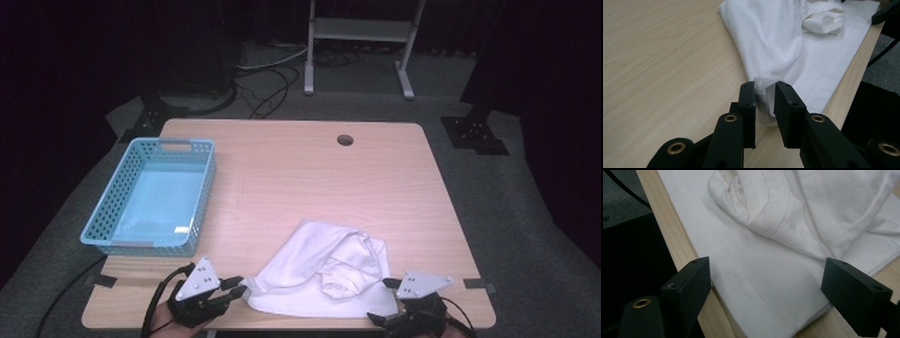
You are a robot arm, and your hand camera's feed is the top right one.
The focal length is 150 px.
How far is the shirt at (778,45) from where the picture was taken?
a: 4.8 inches b: 7.6 inches
b
Range to point (854,78)?
a: 10.5 inches b: 7.1 inches c: 4.7 inches
b
Which one's nearer, point (614,22) or point (833,115)?
a: point (833,115) b: point (614,22)
a
Please determine how far apart the shirt at (778,45) and point (854,78) are.
a: 1.2 inches b: 2.6 inches c: 3.9 inches d: 1.8 inches
c
Tell me how far into the scene point (636,38) sits, measured from the camera.
a: 8.6 inches b: 5.0 inches
a
